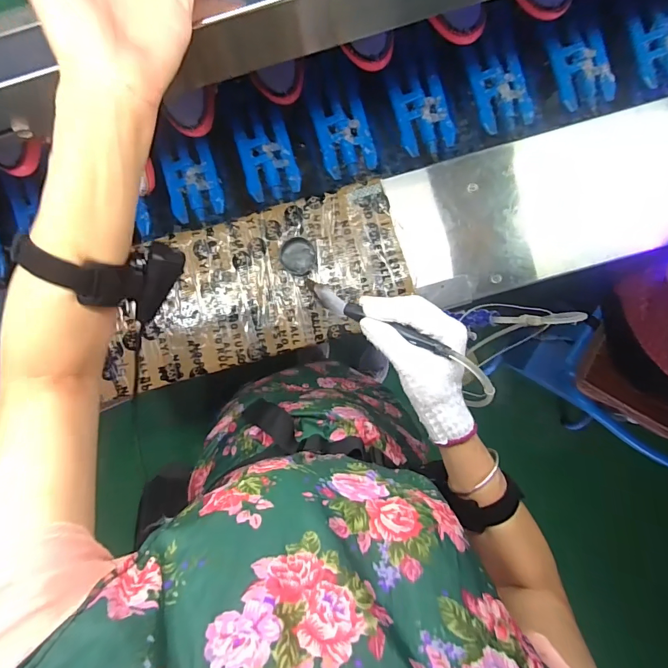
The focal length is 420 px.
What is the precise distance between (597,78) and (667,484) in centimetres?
111.8

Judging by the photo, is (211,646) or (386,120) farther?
(386,120)

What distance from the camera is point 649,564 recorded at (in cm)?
139.4

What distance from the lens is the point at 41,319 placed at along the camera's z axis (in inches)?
12.20

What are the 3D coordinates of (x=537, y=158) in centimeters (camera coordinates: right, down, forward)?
(69.5, -59.9, 142.3)

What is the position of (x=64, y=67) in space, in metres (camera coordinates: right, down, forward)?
(-0.165, -0.163, 0.255)

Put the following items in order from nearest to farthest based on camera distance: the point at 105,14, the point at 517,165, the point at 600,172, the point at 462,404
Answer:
the point at 105,14 → the point at 462,404 → the point at 600,172 → the point at 517,165

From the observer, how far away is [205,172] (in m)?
0.731

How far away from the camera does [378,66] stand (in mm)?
618

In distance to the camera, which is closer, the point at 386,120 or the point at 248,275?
the point at 248,275

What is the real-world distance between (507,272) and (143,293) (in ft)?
1.863

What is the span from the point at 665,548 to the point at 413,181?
140.1 cm

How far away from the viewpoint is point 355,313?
0.432 m

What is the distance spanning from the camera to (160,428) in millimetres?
1381

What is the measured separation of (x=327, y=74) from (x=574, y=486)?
155.7 cm

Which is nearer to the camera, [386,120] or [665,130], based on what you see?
[386,120]

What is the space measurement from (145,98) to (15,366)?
0.713ft

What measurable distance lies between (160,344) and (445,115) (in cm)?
63.1

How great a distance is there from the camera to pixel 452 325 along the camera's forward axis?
0.401m

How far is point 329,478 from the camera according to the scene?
0.312 m

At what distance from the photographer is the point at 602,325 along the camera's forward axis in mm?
934

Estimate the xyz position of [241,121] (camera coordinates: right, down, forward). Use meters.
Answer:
(-0.160, -0.365, 0.715)

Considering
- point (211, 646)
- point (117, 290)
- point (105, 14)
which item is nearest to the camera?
point (211, 646)
